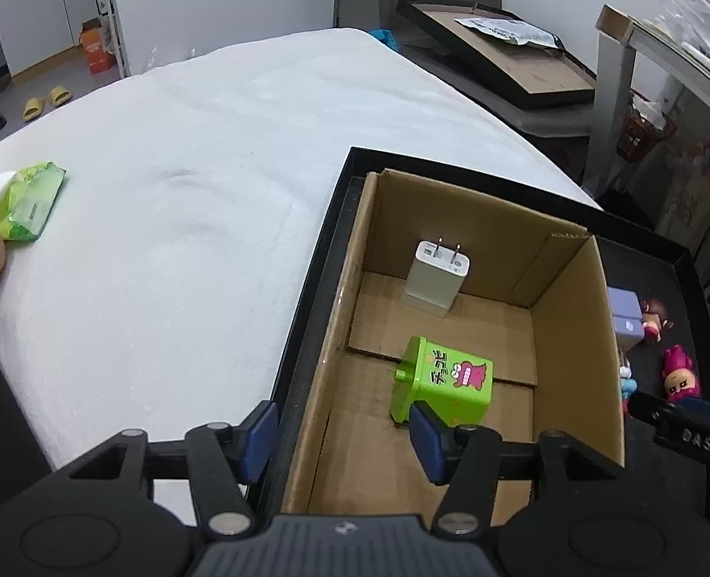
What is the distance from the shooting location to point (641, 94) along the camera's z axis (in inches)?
22.95

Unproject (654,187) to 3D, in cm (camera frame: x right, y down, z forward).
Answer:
(69.6, -24.9, 69.0)

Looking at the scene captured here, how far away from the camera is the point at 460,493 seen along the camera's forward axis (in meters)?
0.067

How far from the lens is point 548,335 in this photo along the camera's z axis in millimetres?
253

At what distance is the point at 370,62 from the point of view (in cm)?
54.6

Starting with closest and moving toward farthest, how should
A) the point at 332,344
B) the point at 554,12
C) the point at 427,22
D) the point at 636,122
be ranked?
1. the point at 332,344
2. the point at 636,122
3. the point at 427,22
4. the point at 554,12

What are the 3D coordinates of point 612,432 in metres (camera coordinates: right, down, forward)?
(0.130, 0.069, 0.154)

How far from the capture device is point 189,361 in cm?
25.2

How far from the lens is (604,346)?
0.182m

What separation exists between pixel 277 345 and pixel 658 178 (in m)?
0.905

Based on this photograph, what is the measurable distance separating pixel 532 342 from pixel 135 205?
1.240 feet

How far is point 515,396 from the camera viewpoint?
9.93 inches

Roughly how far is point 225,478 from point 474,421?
17.3 cm

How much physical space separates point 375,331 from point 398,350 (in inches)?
0.82

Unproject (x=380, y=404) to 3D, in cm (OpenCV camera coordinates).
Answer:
(1.6, 7.3, 24.0)

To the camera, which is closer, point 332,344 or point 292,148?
point 332,344

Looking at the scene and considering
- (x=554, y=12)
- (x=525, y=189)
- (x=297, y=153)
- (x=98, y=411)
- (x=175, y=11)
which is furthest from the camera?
(x=175, y=11)

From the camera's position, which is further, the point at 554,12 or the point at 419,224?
the point at 554,12

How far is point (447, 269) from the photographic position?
0.817 ft

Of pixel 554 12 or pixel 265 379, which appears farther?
pixel 554 12

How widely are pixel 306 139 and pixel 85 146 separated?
297 millimetres

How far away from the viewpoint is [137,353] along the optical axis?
251 mm

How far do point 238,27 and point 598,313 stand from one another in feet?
5.279
